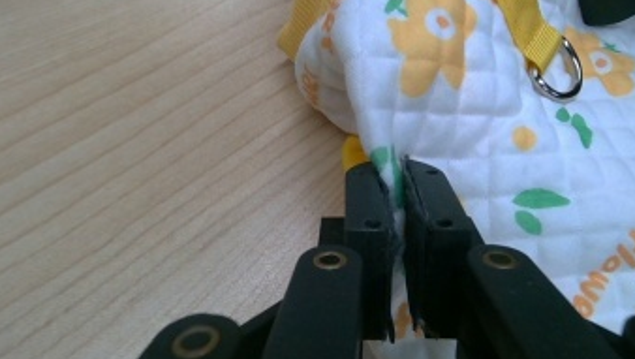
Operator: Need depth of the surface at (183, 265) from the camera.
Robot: It's 4.8 inches away.
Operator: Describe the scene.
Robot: A black two-fingered gripper reaches in from the bottom over a light wood-grain surface. On the right lies a white quilted fabric item printed with orange flowers, green leaves and orange lettering. It has yellow trim and a yellow strap with a metal ring.
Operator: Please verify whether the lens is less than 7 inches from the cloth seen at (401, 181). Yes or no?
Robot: yes
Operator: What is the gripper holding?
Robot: The gripper is pinching the edge of a white quilted fabric item with a flower print.
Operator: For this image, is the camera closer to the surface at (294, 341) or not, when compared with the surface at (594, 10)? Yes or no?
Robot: yes
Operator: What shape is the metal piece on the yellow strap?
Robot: A rounded D-shaped loop
